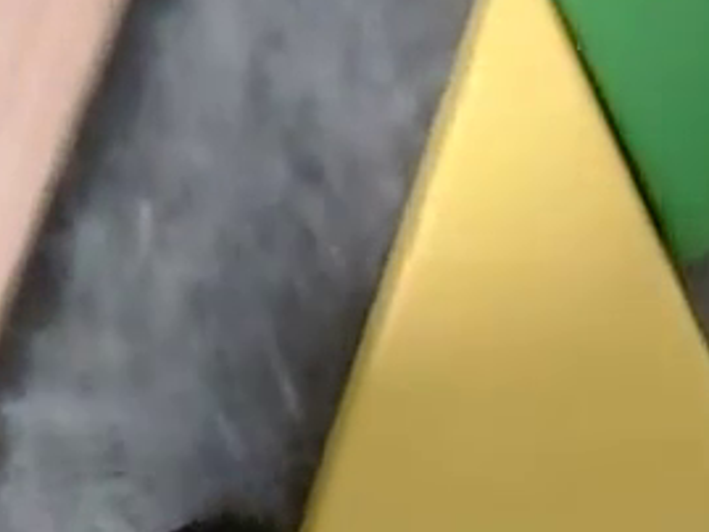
Point (6,233) has a depth from the camera of ten centimetres.
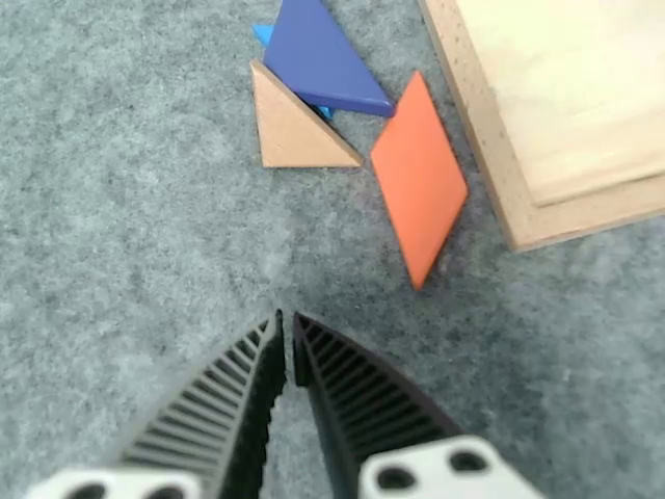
Point (601,334) has a depth from the camera of thirteen centimetres.
